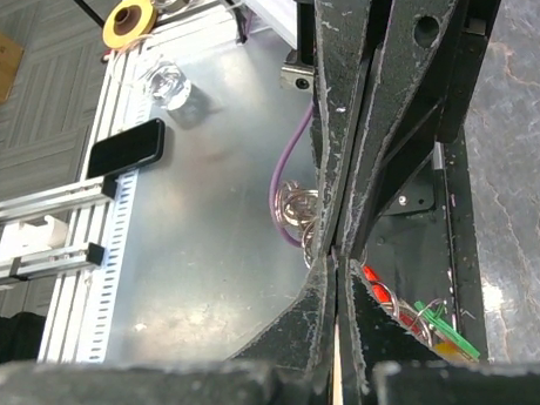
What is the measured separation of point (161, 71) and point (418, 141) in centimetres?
69.2

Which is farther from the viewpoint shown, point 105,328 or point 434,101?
point 105,328

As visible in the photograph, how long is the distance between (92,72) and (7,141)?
553mm

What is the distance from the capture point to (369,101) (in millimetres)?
151

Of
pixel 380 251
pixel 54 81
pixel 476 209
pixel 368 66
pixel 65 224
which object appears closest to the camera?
pixel 368 66

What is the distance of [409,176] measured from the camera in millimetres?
191

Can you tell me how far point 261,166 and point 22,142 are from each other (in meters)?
2.267

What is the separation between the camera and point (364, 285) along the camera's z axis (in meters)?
0.118

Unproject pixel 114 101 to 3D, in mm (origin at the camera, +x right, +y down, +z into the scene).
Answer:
(-266, -176, 932)

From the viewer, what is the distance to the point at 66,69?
2708 millimetres

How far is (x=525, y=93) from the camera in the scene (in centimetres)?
55.0

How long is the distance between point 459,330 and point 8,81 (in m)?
2.970

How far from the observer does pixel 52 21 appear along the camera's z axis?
2985mm

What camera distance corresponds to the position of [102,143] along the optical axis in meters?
0.880

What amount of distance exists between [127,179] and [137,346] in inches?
10.65

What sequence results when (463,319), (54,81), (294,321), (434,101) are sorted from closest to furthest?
(294,321) → (434,101) → (463,319) → (54,81)

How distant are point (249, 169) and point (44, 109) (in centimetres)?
225.8

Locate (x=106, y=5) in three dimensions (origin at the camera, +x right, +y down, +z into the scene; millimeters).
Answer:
(-723, -889, 2412)

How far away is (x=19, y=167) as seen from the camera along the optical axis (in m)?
2.558

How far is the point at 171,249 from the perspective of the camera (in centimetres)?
72.5

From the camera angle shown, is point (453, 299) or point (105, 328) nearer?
point (453, 299)

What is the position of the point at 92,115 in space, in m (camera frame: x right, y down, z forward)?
(-0.790, -0.393, 2.435)

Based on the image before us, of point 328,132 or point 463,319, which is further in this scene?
point 463,319
